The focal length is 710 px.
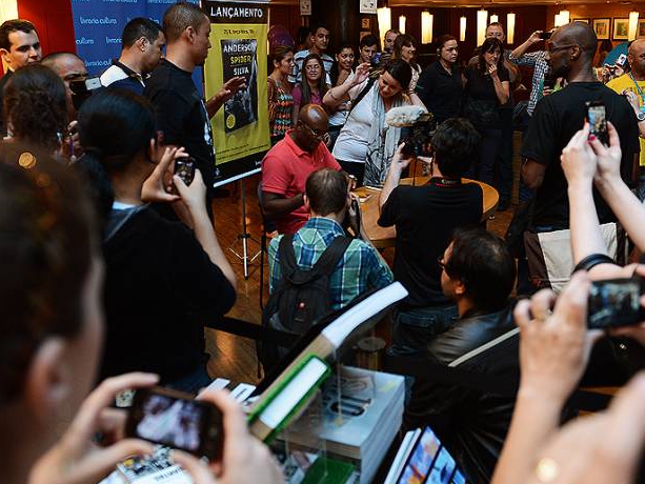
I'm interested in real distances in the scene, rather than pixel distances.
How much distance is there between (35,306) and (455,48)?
6.88 metres

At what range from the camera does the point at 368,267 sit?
2.92 metres

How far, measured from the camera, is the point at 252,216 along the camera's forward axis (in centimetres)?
731

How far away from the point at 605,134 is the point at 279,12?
17.0 meters

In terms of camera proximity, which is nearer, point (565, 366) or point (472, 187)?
point (565, 366)

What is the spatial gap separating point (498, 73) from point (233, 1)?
3433mm

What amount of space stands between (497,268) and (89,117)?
1360mm

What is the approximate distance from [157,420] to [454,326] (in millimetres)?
1504

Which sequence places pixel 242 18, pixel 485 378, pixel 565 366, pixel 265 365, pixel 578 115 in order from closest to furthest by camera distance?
pixel 565 366 → pixel 485 378 → pixel 265 365 → pixel 578 115 → pixel 242 18

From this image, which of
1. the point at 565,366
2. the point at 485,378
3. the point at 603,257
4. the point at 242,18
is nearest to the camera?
the point at 565,366

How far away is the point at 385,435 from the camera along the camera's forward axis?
5.04ft

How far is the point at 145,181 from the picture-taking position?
2.14 meters

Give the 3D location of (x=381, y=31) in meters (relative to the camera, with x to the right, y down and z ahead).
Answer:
(1.06, -3.78, 12.71)

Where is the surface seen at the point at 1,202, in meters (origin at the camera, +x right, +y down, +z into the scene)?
(-0.27, -0.03, 0.61)

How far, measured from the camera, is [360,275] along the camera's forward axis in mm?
2895

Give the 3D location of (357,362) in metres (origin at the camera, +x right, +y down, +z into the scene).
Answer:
(0.08, 0.28, 1.63)

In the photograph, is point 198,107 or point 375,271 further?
point 198,107

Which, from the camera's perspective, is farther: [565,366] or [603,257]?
[603,257]

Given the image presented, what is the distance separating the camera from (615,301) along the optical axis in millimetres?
1072

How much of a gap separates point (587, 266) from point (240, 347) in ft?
10.0

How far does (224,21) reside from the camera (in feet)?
16.4

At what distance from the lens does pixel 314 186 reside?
3.15m

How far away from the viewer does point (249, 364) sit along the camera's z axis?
413 centimetres
